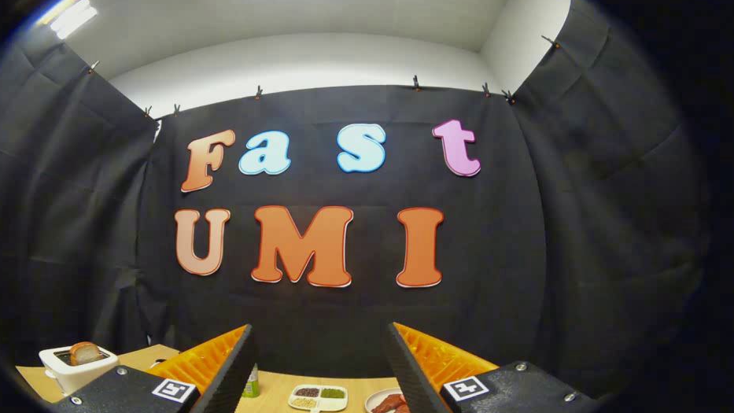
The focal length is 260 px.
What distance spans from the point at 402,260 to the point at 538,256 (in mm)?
573

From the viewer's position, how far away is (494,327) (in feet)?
2.640

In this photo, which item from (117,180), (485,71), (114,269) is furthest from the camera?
(485,71)

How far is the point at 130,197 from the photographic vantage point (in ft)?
2.995

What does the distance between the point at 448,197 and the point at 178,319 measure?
134.5cm

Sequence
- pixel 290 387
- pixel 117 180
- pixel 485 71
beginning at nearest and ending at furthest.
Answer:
pixel 290 387
pixel 117 180
pixel 485 71

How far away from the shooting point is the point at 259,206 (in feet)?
3.116

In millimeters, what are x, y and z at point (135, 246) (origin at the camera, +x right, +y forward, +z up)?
(-1146, 894, -215)

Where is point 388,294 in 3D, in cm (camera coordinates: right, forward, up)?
(8.3, 85.5, -35.0)

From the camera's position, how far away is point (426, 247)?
2.942 ft

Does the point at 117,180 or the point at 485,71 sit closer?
the point at 117,180

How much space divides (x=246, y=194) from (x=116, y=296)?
0.896m

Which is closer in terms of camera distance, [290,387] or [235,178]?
[290,387]

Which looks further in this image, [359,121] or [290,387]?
[359,121]

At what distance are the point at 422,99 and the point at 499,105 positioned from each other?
406 millimetres

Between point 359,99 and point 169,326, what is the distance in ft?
5.120

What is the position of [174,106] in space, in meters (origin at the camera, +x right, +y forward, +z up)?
(-1.157, 1.165, 0.759)

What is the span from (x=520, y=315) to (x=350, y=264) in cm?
73.1

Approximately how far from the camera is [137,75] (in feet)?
5.191

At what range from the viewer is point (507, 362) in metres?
0.754

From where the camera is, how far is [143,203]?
0.967m

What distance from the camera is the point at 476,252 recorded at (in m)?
0.892

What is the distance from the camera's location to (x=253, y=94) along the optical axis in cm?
117.3
